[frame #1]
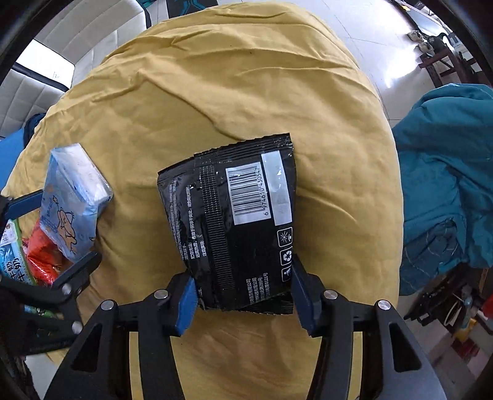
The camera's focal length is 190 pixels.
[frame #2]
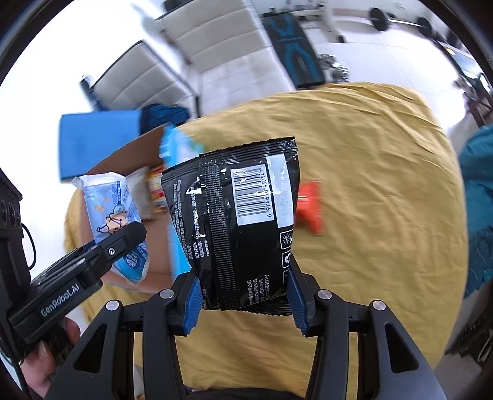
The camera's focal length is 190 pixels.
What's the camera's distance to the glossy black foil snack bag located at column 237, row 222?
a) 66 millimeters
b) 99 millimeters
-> b)
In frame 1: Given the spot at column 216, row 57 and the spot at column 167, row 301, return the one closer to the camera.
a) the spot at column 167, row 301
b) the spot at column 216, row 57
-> a)
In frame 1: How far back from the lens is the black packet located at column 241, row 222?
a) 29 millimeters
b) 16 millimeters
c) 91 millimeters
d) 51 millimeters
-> c)
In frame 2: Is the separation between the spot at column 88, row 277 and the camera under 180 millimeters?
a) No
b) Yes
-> b)
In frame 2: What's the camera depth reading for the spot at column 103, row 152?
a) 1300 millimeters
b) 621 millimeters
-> b)
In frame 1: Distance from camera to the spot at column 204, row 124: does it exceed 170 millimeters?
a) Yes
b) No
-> b)
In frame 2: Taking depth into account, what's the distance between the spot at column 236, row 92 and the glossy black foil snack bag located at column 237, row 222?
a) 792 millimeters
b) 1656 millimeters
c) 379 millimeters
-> a)
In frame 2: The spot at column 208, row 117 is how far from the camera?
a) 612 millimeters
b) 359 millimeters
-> b)
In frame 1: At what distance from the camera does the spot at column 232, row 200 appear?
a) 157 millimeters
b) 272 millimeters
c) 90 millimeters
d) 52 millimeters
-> c)
